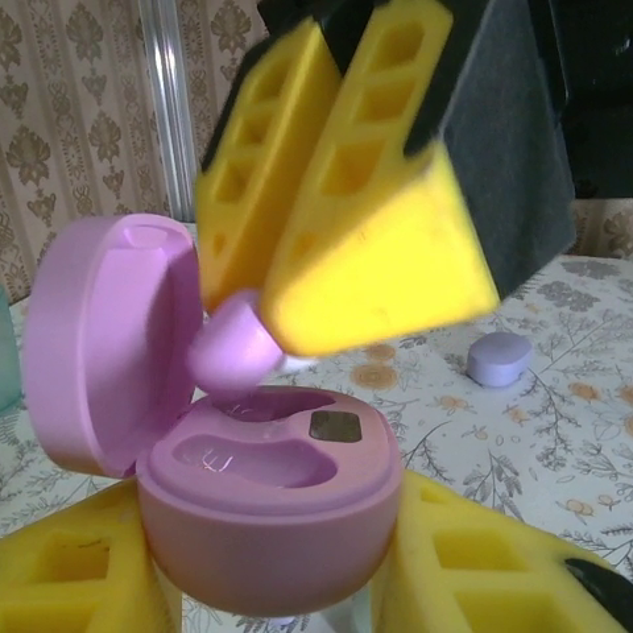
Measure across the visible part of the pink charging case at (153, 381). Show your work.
Real span ≈ 6.3 cm
Endpoints: (38, 272), (365, 582)
Span in pixels = sqrt((365 - 38)^2 + (582 - 272)^2) = 451 px
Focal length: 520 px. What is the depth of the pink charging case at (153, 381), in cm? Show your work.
Distance from the camera = focal length * real span / span in pixels = 520 * 6.3 / 451 = 7.3 cm
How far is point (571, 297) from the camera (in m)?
0.543
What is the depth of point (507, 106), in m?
0.081
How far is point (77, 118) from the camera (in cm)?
69.8
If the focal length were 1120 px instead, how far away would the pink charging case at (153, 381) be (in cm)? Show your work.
Distance from the camera = focal length * real span / span in pixels = 1120 * 6.3 / 451 = 15.6 cm
